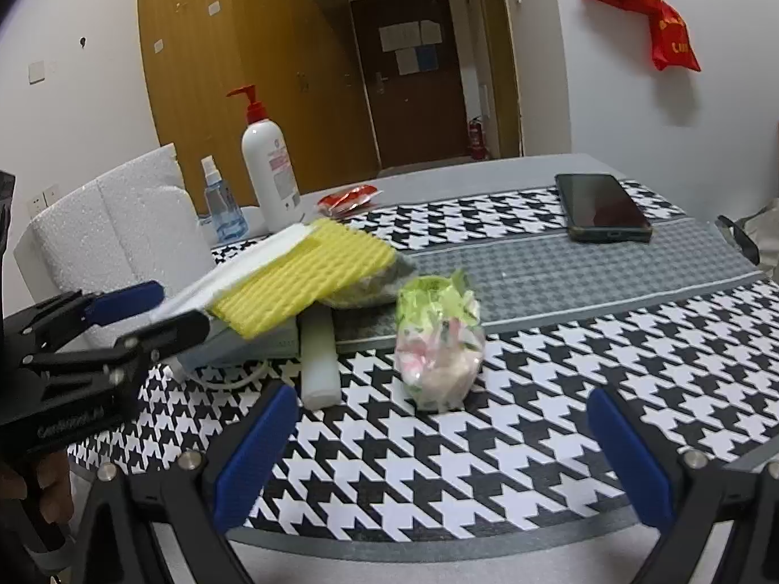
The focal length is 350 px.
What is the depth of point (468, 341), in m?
0.16
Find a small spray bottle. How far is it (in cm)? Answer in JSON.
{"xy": [221, 208], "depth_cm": 42.3}
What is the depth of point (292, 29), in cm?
152.1
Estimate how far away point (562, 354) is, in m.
0.18
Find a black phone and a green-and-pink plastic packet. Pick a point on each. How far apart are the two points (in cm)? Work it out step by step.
Black phone: pixel (602, 205), depth ≈ 30.9 cm
Green-and-pink plastic packet: pixel (440, 346), depth ≈ 16.0 cm
Gap in the image plane ≈ 19.0 cm
Depth gap = 30.9 - 16.0 = 14.9 cm
Distance = sqrt(gap in the image plane^2 + depth gap^2) = sqrt(19.0^2 + 14.9^2) = 24.1 cm
